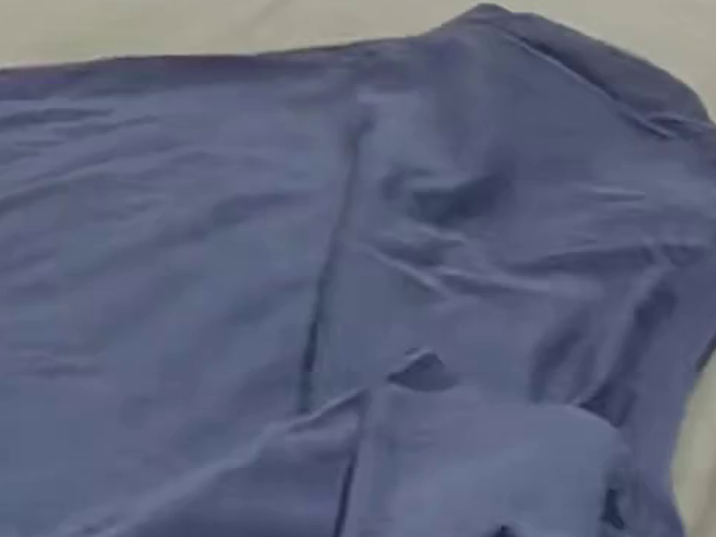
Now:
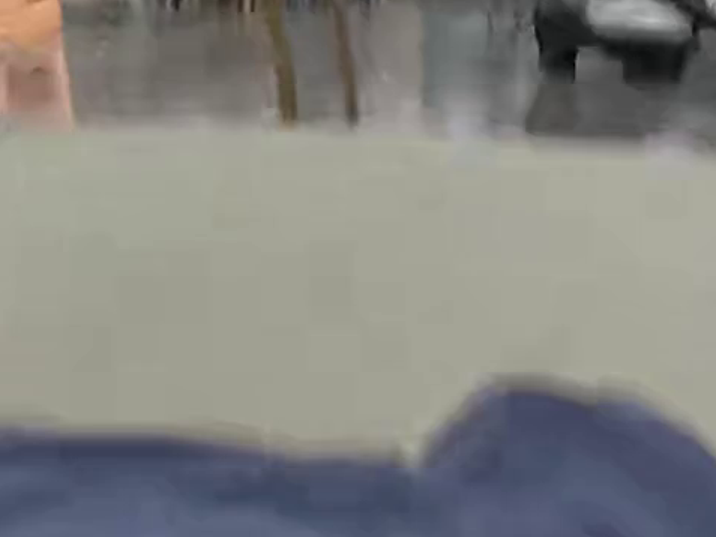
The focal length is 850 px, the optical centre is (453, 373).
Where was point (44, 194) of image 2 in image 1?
out of view
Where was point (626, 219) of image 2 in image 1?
out of view
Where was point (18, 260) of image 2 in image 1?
out of view
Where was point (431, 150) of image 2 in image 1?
out of view
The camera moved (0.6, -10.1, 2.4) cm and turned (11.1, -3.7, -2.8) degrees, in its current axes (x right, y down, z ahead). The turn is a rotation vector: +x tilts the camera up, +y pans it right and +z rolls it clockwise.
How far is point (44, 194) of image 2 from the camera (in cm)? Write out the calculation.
Match in image 1: out of view, so can't triangulate
Depth by eye ≈ 90.6 cm
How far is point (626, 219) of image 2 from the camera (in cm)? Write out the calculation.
Match in image 1: out of view, so can't triangulate
Depth by eye ≈ 80.8 cm
